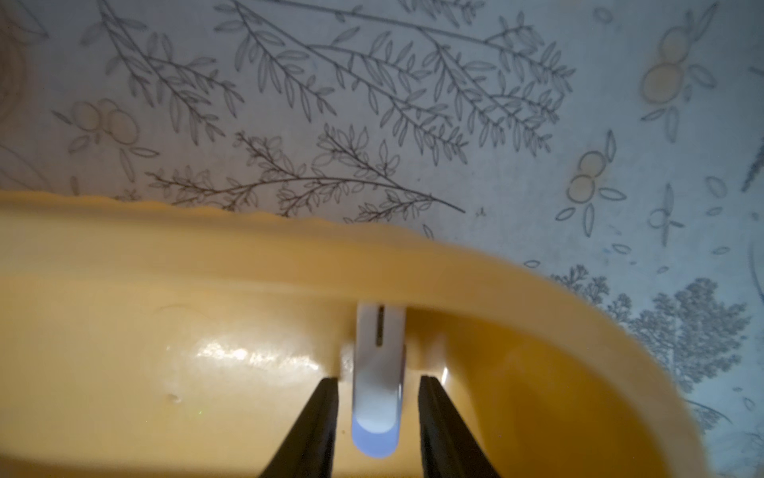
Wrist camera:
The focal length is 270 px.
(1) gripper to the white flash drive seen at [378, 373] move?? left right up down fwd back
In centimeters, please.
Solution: left by 0.1 / up by 1.3 / back by 0.4
